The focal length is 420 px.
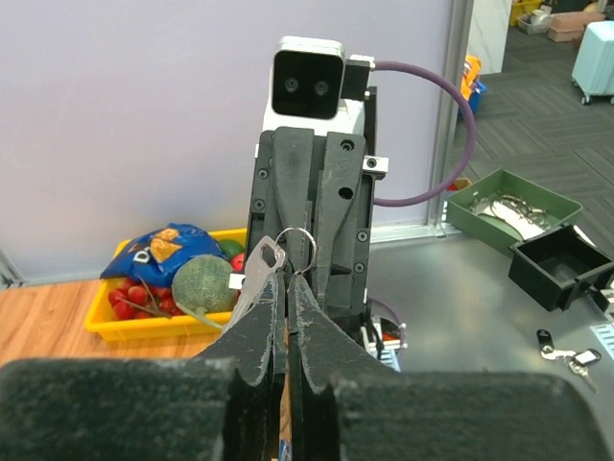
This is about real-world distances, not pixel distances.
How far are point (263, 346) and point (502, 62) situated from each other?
4.455m

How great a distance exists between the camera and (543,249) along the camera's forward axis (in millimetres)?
811

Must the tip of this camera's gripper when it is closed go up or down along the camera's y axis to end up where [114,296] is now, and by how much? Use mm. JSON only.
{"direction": "down", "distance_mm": 107}

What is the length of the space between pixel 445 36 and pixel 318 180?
0.631m

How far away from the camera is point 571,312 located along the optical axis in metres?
0.750

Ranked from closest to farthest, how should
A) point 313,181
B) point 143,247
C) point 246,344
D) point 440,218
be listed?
point 246,344, point 313,181, point 143,247, point 440,218

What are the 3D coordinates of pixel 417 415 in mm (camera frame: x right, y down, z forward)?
(8, 14, 32)

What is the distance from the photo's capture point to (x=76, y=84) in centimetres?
71.8

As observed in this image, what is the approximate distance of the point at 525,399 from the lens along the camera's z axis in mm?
33

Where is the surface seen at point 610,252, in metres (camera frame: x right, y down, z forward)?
(1.426, 0.102, 1.987)

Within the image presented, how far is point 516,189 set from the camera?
0.989 meters

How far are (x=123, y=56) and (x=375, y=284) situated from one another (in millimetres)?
625

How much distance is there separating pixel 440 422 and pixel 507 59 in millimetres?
4788

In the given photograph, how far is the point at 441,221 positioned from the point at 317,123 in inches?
30.58

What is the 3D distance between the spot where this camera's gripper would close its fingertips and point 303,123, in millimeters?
137

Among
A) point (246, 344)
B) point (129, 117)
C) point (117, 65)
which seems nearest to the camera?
point (246, 344)

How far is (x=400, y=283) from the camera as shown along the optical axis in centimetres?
83.9

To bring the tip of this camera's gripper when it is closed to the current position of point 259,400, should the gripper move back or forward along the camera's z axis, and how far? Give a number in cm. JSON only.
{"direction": "back", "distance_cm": 10.6}

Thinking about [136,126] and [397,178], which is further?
[397,178]

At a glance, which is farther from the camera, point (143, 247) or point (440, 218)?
point (440, 218)

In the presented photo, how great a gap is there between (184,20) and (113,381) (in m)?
0.753

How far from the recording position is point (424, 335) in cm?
73.7

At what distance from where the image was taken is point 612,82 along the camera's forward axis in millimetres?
3121

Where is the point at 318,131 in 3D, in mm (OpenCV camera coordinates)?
(6, -60, 254)

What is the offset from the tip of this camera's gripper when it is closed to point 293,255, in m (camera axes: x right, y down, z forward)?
(0.001, -0.008, 0.027)

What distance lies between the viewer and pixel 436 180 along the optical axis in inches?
35.27
